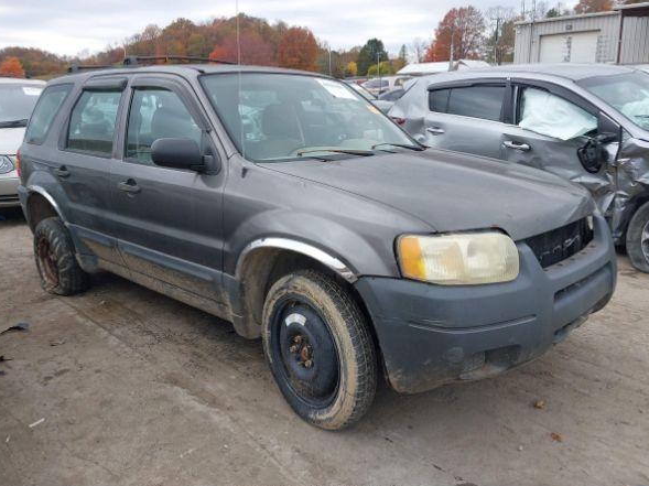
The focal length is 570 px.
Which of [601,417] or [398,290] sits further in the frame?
[601,417]

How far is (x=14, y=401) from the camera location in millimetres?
3153

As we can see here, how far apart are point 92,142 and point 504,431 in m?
3.24

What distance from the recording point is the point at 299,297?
8.89ft

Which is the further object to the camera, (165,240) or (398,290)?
(165,240)

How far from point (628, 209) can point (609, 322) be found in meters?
1.36

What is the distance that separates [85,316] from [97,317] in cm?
11

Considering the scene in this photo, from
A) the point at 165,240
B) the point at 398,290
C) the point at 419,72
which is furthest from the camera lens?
the point at 419,72

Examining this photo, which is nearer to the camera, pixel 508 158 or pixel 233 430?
pixel 233 430

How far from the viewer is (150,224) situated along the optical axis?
3.51 meters

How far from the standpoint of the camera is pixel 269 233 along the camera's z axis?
276 centimetres

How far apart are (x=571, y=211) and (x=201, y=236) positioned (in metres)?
1.95

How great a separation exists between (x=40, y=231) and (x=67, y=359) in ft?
4.90

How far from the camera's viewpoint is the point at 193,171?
320 cm

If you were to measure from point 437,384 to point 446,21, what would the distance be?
8332cm

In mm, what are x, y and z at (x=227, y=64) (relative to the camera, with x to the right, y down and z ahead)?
(-674, -1241, 3972)

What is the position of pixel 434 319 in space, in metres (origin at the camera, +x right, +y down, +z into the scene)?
(0.44, 0.30, 2.27)

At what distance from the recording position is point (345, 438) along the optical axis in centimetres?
276

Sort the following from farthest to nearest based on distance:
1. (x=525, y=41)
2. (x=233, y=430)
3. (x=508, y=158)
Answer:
(x=525, y=41), (x=508, y=158), (x=233, y=430)

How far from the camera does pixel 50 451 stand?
2.70 metres

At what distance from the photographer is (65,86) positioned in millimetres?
4515

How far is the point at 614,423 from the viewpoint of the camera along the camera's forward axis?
2.81 meters

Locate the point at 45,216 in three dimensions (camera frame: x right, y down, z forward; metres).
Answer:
(-2.38, -0.23, 4.88)
